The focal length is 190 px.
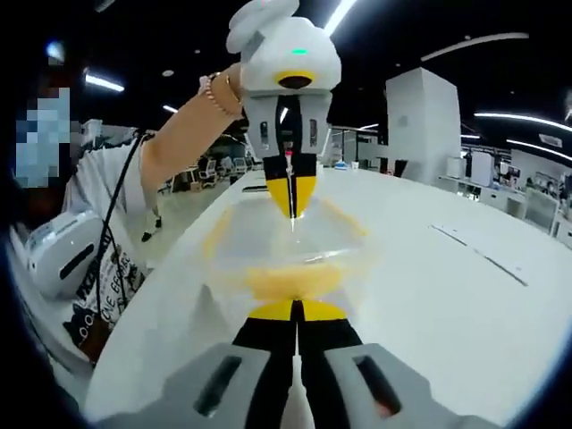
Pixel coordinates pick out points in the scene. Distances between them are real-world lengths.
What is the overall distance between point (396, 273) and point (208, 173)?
18.440ft

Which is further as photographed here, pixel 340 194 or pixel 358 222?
pixel 340 194

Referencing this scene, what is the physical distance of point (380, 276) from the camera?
21.7 cm

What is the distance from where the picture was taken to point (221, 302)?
0.181 m

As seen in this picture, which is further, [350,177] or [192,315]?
[350,177]

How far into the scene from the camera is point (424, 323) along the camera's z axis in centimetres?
13.2

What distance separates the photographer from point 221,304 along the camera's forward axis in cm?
17.8

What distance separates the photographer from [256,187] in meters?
0.814

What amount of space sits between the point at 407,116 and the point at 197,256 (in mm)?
3404

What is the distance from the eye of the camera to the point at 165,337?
0.120m

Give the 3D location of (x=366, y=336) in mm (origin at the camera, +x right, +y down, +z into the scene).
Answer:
(62, 105, 134)

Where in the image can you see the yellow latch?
(290, 281)

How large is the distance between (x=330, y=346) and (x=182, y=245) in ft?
1.108

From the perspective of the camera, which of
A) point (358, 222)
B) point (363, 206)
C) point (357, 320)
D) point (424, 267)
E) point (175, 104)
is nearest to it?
point (357, 320)

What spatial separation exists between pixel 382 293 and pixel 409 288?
0.040m

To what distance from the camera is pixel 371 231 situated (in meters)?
0.353

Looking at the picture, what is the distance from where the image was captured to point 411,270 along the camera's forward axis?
221mm

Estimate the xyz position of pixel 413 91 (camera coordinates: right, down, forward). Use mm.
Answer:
(1855, -2003, 2074)
